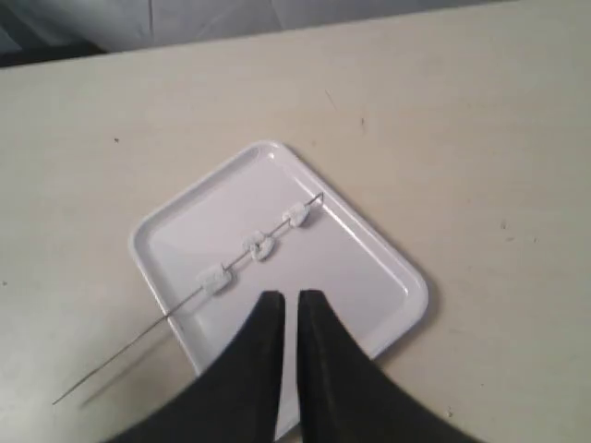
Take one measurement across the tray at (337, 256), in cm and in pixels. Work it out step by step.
Physical size ≈ 19.4 cm
Edge pixels: (185, 350), (352, 210)
Apparent size = √((352 − 185)² + (350 − 210)²) = 218 px
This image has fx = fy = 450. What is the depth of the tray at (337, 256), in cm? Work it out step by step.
Depth = focal length × physical size ÷ apparent size = 450 × 19.4 ÷ 218 = 40.0 cm
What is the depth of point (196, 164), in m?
0.527
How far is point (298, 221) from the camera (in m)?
0.442
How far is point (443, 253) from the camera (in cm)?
39.4
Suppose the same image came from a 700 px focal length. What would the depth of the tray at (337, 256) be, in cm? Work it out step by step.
Depth = focal length × physical size ÷ apparent size = 700 × 19.4 ÷ 218 = 62.3 cm
